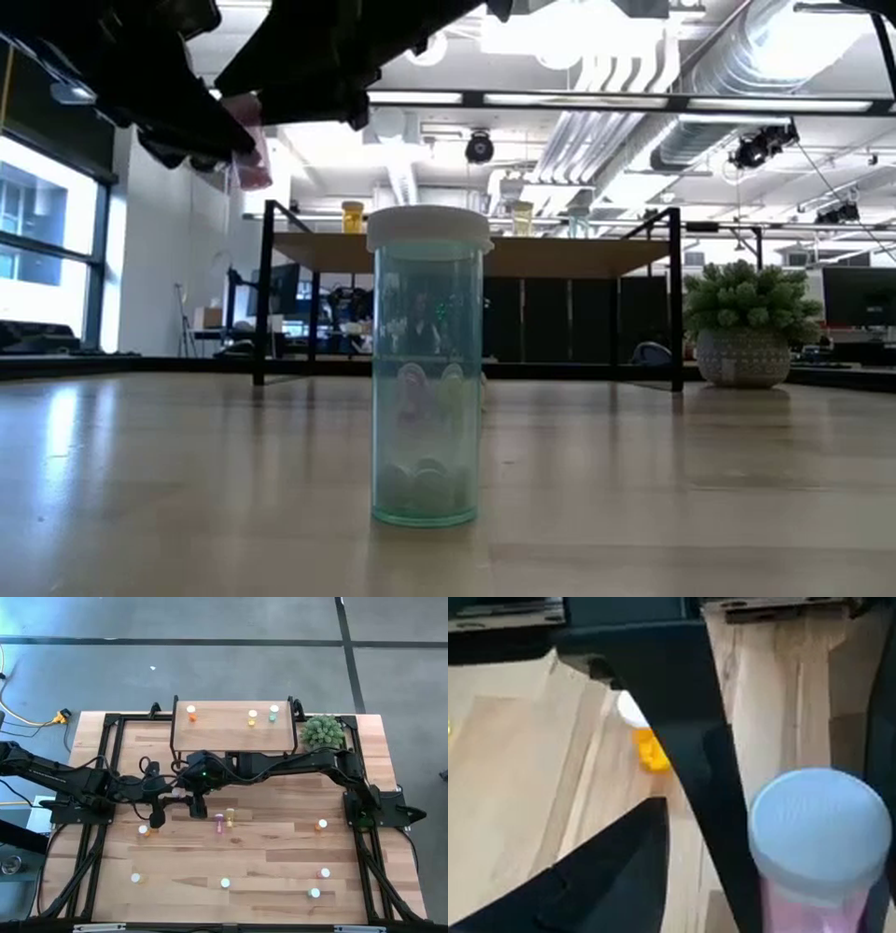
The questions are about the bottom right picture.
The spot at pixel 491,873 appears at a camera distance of 0.32 meters.
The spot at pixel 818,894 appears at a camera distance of 0.10 meters.
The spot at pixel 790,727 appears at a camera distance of 0.34 meters.
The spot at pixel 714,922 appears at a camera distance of 0.29 meters.
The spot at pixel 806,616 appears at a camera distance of 0.39 meters.
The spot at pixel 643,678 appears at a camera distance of 0.11 meters.
